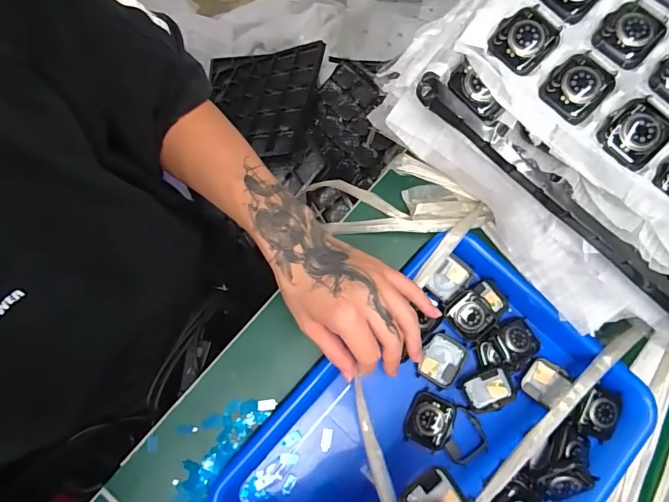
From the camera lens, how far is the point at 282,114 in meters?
0.905

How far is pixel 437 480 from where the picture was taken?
278 mm

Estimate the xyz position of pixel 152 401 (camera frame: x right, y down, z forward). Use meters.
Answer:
(-0.194, 0.161, 0.442)

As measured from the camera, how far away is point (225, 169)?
36.4cm

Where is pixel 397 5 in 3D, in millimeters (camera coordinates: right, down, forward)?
(194, -755, 1273)

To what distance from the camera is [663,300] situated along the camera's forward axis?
11.30 inches

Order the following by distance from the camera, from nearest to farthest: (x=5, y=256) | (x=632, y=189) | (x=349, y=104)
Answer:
(x=5, y=256) < (x=632, y=189) < (x=349, y=104)

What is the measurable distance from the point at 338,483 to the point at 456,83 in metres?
0.346

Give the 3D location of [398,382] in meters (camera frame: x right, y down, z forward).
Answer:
(0.059, 0.122, 0.383)

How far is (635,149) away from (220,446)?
15.72 inches

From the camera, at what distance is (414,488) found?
0.285 m

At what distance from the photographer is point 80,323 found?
0.321 metres

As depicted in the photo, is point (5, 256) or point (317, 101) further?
point (317, 101)

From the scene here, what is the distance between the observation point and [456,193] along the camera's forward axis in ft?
1.369

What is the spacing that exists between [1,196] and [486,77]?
31.5 centimetres

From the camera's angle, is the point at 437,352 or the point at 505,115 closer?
the point at 505,115

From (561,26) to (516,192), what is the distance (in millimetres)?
118

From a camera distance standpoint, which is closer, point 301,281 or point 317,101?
point 301,281

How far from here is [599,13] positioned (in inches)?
11.56

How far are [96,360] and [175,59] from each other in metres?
0.265

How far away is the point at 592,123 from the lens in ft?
0.917

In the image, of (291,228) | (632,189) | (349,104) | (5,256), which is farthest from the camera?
(349,104)

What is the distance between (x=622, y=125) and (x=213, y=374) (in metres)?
0.378
